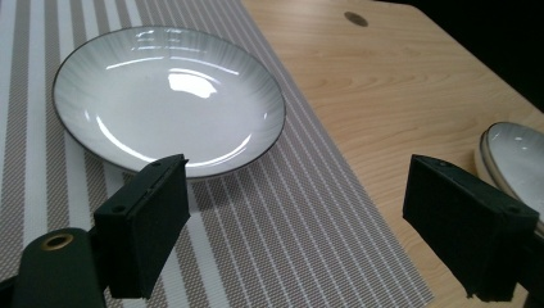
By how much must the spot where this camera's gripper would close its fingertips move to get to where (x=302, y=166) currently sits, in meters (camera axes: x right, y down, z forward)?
(0.018, 0.004, 0.145)

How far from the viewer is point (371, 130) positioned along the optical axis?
0.323 meters

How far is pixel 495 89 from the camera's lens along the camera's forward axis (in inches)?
19.84

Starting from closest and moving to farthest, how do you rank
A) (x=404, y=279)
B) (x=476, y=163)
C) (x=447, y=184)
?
(x=447, y=184) → (x=404, y=279) → (x=476, y=163)

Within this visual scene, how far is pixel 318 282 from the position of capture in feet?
0.647

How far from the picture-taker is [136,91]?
9.96 inches

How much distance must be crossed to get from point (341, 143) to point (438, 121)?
177 mm

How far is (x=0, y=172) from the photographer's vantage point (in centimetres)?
18.0

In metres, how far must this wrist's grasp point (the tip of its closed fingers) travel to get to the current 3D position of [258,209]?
0.113

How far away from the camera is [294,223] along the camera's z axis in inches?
8.65

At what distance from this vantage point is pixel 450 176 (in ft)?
0.259

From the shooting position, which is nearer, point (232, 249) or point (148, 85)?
point (232, 249)

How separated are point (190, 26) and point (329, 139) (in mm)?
219

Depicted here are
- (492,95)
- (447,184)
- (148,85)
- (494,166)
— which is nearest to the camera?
(447,184)

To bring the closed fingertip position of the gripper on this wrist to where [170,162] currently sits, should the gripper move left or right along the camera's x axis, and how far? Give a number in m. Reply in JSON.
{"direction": "left", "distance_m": 0.042}

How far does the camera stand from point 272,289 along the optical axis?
0.610 feet

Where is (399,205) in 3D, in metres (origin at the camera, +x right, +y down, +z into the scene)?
(0.122, 0.049, 0.265)

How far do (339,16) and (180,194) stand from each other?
507 millimetres

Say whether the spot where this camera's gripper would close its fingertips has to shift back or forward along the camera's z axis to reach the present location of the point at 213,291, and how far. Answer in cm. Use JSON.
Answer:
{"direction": "forward", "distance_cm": 6.1}

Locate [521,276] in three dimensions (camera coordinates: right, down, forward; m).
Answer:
(0.058, 0.028, 0.064)

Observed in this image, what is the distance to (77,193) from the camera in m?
0.186

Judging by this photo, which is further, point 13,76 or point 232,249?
point 13,76

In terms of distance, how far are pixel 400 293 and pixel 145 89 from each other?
10.87 inches

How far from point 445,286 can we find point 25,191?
1.037 ft

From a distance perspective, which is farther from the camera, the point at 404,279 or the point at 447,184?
the point at 404,279

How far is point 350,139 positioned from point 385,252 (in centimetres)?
12.2

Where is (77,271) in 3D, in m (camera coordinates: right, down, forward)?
(-0.036, 0.022, 0.052)
